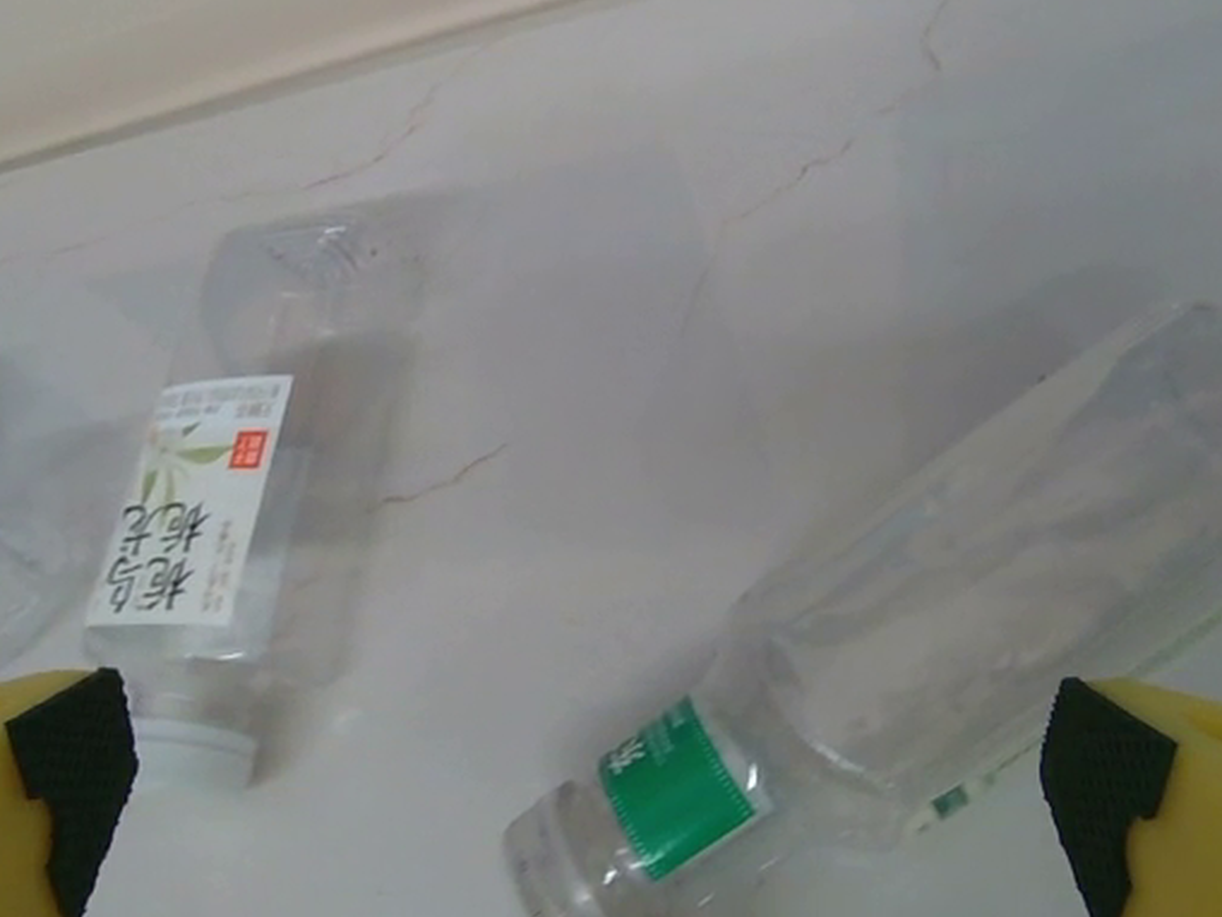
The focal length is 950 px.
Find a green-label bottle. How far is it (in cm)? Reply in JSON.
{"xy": [1011, 577], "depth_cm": 19.6}
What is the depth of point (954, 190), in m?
0.32
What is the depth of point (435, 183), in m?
0.40
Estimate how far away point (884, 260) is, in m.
0.31
